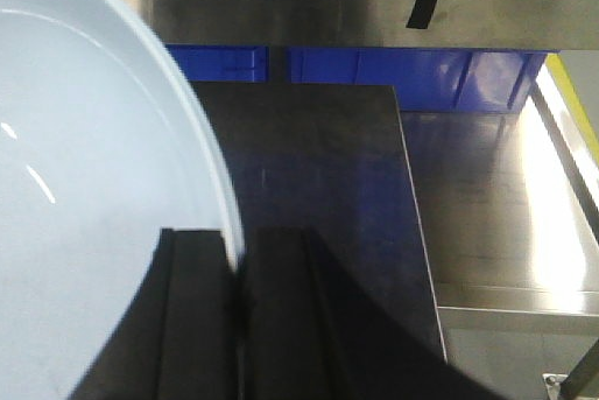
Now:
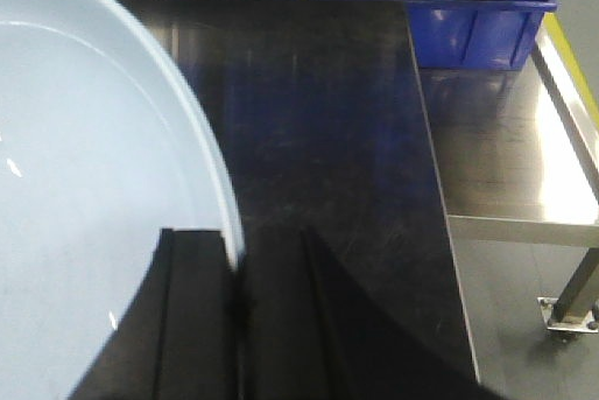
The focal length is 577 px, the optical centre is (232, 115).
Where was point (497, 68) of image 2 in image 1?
[492, 111]
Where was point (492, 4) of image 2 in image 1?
hidden
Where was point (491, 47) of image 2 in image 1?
[487, 90]
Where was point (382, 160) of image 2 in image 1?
hidden
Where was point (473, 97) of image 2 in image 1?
[467, 146]
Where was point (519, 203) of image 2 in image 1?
[518, 287]
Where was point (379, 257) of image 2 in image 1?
out of view
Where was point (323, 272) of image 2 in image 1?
on the gripper
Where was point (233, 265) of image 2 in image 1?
on the gripper
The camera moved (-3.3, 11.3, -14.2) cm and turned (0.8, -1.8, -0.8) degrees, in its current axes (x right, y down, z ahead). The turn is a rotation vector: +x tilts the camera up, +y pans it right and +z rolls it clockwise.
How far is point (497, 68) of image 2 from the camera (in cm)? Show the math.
In image 1: (492, 111)
Lens distortion: small
Corrected for the turn = (492, 111) rotated by (-0.8, 1.8, 0.8) degrees = (514, 123)
Disparity in y = 123 - 68 = 55 px
Pixels from centre = 123 - 115 = 8 px
Depth = (focal length * move down - pixels from centre * move ahead) / disparity = (577 * 11.3 - 8 * (-14.2)) / 55 = (6520.1 - (-113.6)) / 55 = 6633.7 / 55 = 120.6 cm
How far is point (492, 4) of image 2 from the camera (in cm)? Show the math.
In image 1: hidden, so can't triangulate
Depth: about 112.3 cm
